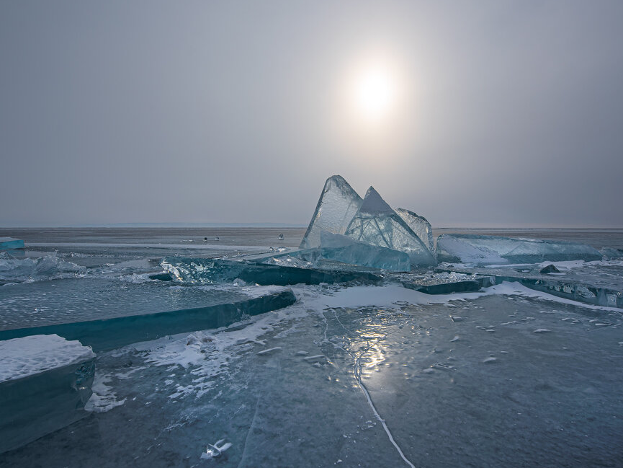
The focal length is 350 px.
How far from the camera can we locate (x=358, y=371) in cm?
133

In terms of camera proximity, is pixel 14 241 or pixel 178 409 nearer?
pixel 178 409

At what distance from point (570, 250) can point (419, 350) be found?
5436mm

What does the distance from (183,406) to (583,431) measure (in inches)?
45.6

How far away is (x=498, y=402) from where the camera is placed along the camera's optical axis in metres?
1.05

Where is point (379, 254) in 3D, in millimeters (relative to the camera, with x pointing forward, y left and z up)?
(3957, -787, -260)

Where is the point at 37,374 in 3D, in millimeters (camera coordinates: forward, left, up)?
(929, 730, -379)

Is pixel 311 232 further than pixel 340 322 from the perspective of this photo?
Yes

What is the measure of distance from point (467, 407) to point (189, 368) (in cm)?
103

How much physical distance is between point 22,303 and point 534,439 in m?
2.49

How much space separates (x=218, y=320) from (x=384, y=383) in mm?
1063

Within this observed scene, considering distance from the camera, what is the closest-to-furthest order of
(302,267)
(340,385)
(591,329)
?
(340,385) < (591,329) < (302,267)

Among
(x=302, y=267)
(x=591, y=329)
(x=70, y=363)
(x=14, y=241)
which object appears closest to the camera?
(x=70, y=363)

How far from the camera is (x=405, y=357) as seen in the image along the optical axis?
57.6 inches

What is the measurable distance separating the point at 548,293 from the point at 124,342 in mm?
3055

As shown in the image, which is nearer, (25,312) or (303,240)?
(25,312)

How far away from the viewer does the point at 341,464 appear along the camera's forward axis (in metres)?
0.78

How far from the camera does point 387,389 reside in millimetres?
1160

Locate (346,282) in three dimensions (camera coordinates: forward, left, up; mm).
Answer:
(3225, -337, -469)

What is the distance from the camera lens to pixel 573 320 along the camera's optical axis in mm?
2027

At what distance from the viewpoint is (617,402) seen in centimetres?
103

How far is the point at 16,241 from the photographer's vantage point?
853 centimetres

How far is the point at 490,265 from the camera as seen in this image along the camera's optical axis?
496 centimetres
